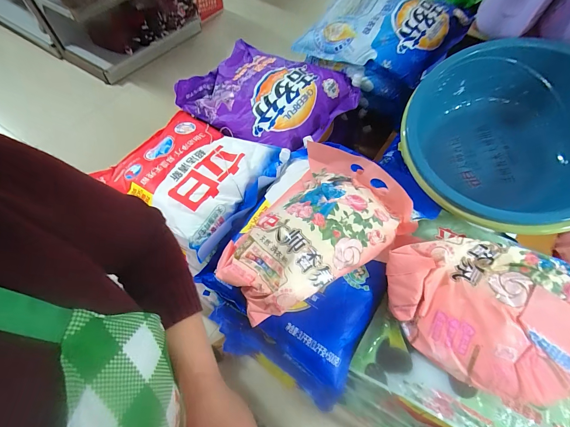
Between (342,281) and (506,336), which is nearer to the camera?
(506,336)

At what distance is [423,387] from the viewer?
45.8 cm

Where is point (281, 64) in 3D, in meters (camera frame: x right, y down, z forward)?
(-0.011, -0.462, 0.867)

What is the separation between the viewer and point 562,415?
0.417m

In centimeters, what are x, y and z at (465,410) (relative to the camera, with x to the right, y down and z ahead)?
(27.9, 30.6, 43.5)

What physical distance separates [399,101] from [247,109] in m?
0.448

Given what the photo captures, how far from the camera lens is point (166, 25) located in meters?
2.071

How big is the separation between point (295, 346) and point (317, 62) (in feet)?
2.544

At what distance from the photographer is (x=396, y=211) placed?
525mm

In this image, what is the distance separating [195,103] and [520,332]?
870 mm

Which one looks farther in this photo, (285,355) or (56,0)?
(56,0)

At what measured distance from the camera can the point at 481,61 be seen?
1.916 feet

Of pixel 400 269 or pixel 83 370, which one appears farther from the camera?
pixel 400 269

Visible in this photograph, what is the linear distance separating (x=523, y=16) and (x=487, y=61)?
97 millimetres

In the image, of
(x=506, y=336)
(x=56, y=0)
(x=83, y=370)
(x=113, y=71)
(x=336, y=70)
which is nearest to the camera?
(x=83, y=370)

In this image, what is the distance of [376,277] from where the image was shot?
1.758ft

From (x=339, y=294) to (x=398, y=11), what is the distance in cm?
78.2

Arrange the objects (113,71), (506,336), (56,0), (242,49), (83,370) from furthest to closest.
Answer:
(113,71)
(56,0)
(242,49)
(506,336)
(83,370)

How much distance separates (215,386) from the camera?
32.1 cm

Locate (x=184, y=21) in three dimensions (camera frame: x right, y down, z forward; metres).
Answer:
(-0.724, -1.389, 2.028)

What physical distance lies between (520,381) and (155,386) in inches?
18.45

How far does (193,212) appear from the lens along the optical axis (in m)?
0.641

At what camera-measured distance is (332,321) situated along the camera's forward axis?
498 mm
